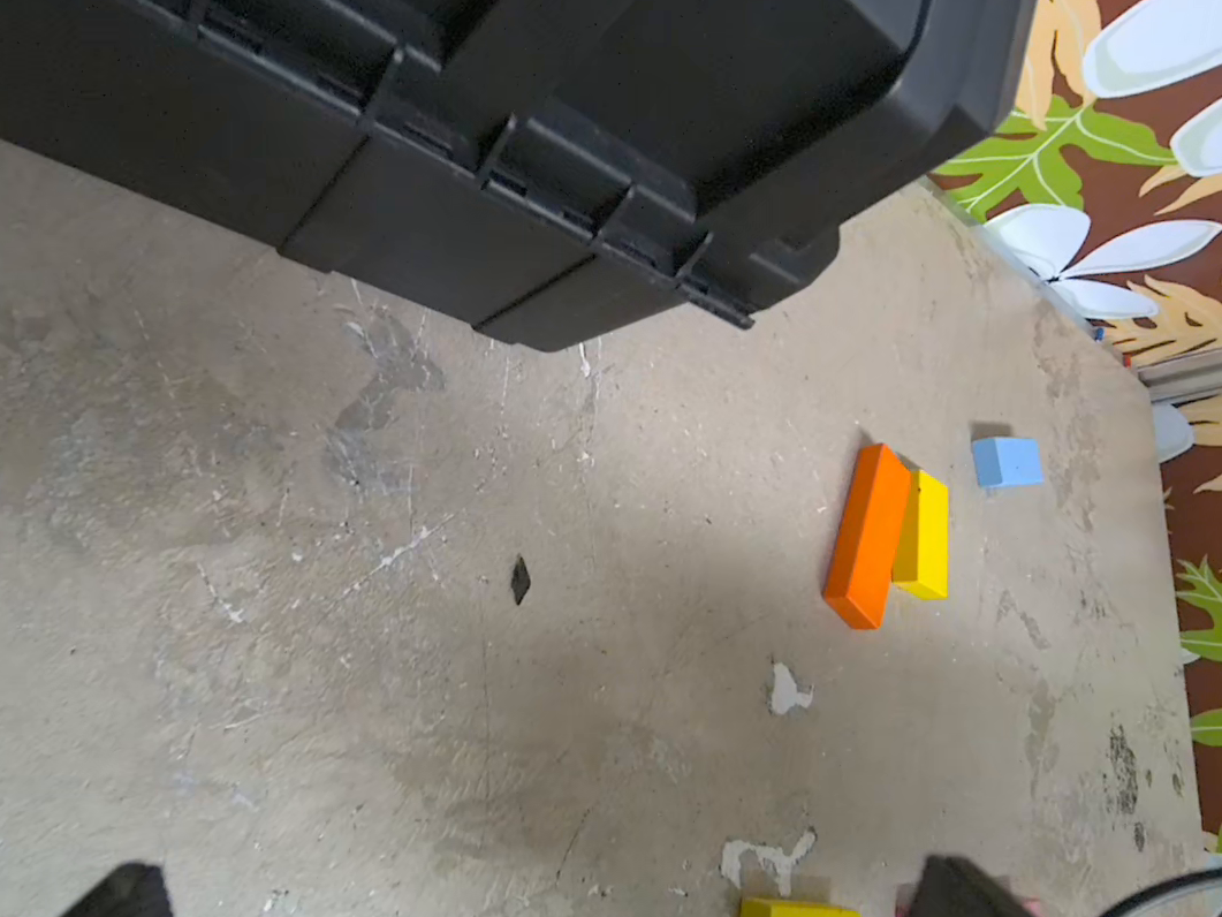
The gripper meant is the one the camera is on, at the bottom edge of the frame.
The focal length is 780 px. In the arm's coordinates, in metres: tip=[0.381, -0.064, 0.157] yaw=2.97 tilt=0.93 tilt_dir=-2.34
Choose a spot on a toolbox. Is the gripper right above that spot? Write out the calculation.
Toolbox: pixel (294, 28)
Going straight down, the gripper lands at: (229, 792)
Error right in the picture ≈ -0.031 m, after correcting for the viewing angle (in raw pixels, the point is right of the landing spot)
Error up in the picture ≈ 0.131 m
Picture right, in the arm's axes = (cos(yaw), sin(yaw)) = (cos(2.97), sin(2.97)) = (-0.985, 0.171)
Picture up, in the arm's axes = (-sin(yaw), cos(yaw)) = (-0.171, -0.985)
Move = error right · picture right + error up · picture up = -0.031 · (-0.985, 0.171) + 0.131 · (-0.171, -0.985) = (0.008, -0.134) m
Target = tip + move = (0.381, -0.064) + (0.008, -0.134) = (0.389, -0.198) m
Length of the move = √(0.008² + (-0.134)²) = 0.134 m
Lined up (within 0.02 m)? 0.134 ≥ 0.02, so no
